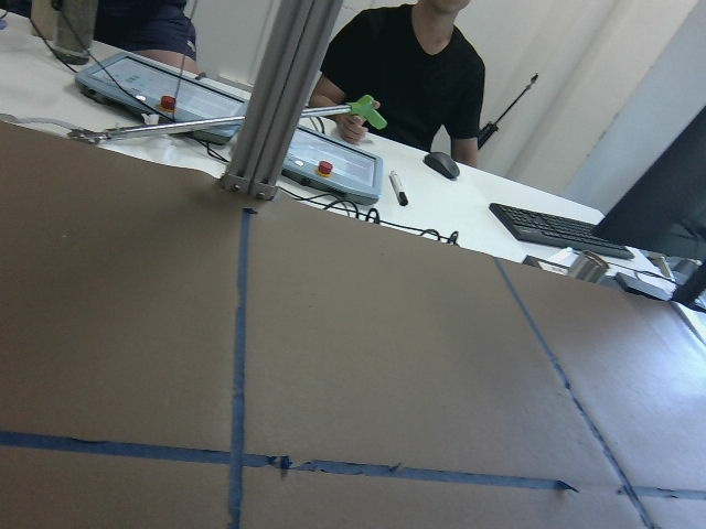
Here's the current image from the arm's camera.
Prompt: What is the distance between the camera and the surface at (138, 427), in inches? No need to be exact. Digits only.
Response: 14

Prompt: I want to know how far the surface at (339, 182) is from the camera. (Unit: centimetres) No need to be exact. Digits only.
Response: 100

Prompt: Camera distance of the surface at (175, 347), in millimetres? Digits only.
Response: 432

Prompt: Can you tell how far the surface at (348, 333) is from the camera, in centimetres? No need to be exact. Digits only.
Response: 53

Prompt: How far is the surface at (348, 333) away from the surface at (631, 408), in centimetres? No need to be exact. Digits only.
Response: 38

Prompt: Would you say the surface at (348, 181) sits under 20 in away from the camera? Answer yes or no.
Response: No.

